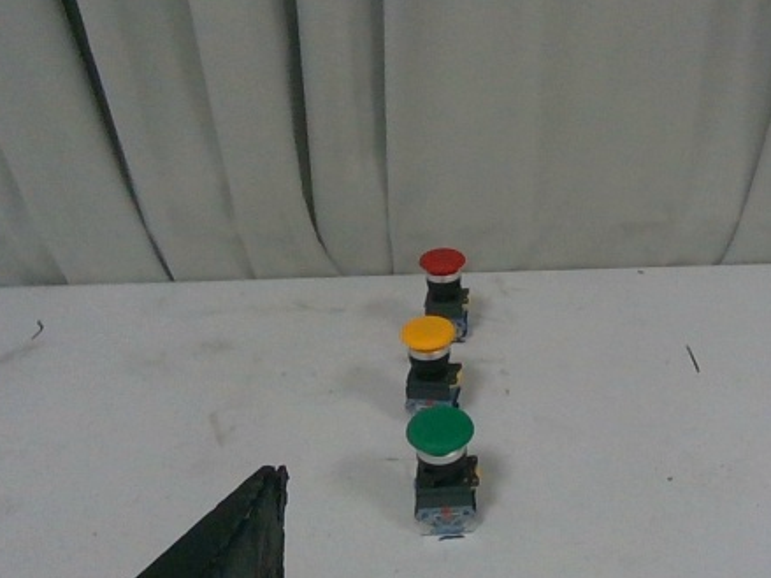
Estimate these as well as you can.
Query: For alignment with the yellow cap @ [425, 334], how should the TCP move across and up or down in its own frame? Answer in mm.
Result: left: 50 and down: 188
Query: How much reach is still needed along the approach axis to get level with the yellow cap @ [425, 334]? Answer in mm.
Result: 338
